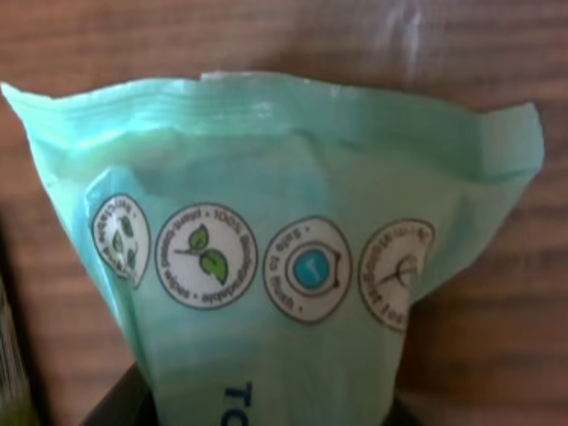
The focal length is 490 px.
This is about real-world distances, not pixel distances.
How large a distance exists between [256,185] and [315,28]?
3.7 centimetres

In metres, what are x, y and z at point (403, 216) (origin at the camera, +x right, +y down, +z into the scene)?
(0.019, 0.000, 0.078)

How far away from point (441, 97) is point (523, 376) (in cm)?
5.7

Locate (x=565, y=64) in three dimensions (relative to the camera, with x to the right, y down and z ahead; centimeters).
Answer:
(5.0, -2.7, 9.0)

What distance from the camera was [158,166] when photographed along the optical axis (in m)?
0.078

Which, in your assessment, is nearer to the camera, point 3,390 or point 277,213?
point 277,213

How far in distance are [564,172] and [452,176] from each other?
2.2 cm

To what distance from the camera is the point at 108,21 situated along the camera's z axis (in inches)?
3.83

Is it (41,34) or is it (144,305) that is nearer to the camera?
(144,305)

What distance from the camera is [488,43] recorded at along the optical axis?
0.091m

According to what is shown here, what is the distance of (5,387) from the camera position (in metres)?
0.098

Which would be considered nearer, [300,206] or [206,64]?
[300,206]

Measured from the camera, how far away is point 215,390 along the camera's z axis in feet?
0.237

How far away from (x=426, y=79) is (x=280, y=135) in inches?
1.24

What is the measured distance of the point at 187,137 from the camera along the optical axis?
0.271ft

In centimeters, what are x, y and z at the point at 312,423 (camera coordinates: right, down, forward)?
(0.4, 3.0, 7.2)

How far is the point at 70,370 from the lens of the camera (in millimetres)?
112

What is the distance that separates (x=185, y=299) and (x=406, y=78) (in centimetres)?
5.7

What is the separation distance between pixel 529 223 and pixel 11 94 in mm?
108

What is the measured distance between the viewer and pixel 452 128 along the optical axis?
90mm

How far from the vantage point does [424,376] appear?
0.338 feet
